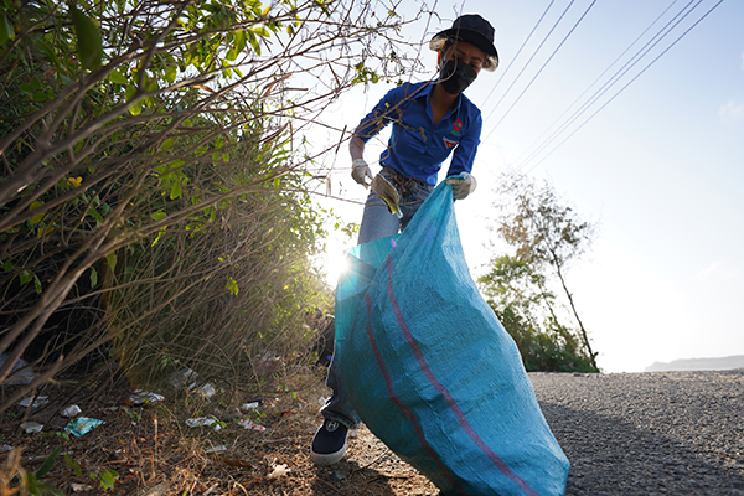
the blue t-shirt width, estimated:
0.5 meters.
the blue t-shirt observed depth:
1.9 meters.
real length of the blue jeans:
1.0 meters.
